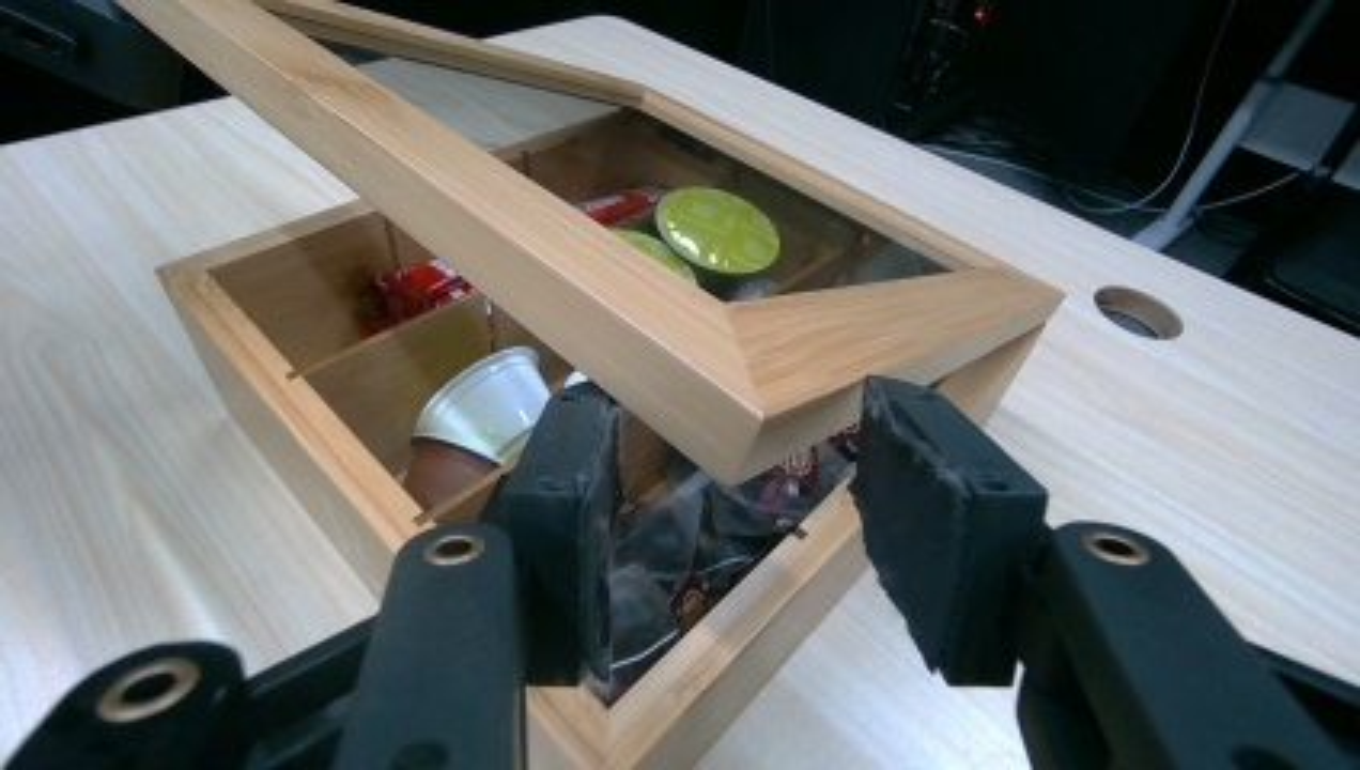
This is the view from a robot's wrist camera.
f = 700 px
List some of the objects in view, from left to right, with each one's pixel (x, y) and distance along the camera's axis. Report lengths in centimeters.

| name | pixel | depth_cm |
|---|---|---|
| red snack wrapper | [405, 293] | 27.4 |
| wooden box | [482, 171] | 15.5 |
| red snack wrapper | [611, 210] | 31.7 |

